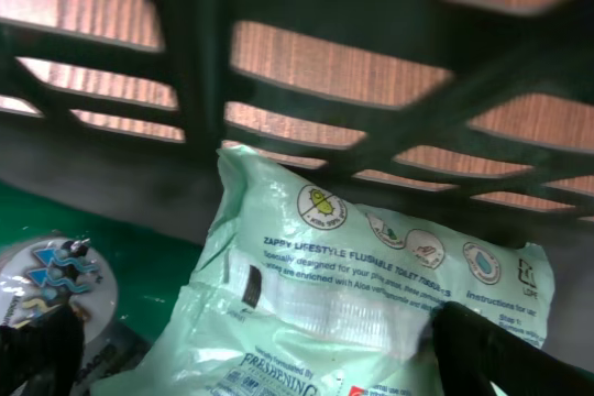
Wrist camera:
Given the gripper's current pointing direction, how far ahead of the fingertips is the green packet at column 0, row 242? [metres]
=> 0.02 metres.
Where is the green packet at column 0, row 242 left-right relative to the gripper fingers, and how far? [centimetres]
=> Left 8 centimetres.
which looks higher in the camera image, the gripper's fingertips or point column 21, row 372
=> The gripper's fingertips.
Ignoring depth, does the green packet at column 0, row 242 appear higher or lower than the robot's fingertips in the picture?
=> Higher.
